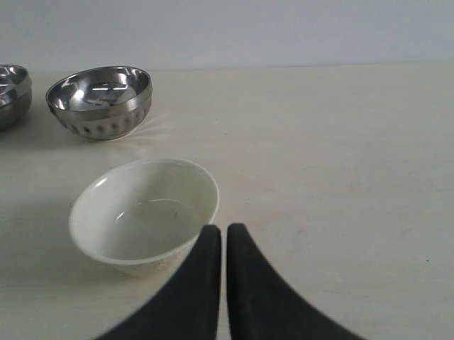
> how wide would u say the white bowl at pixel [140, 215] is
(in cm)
About 12.3 cm, judging by the image.
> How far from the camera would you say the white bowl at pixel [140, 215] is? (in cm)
It's 35.9 cm away.
